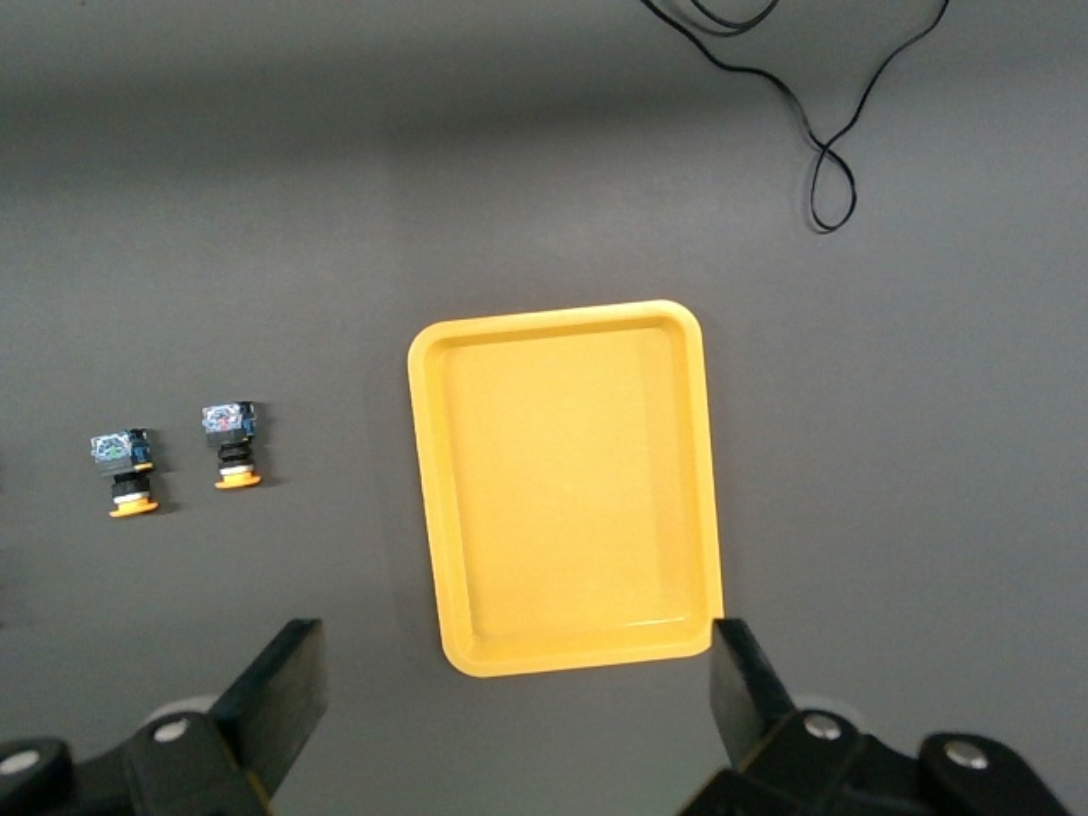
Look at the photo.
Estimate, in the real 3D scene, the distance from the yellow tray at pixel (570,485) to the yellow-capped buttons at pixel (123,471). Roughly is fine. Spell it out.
Forty-two centimetres
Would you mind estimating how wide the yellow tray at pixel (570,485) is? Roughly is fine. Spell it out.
Twenty-seven centimetres
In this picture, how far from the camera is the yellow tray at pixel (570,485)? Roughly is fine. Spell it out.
Sixty-three centimetres
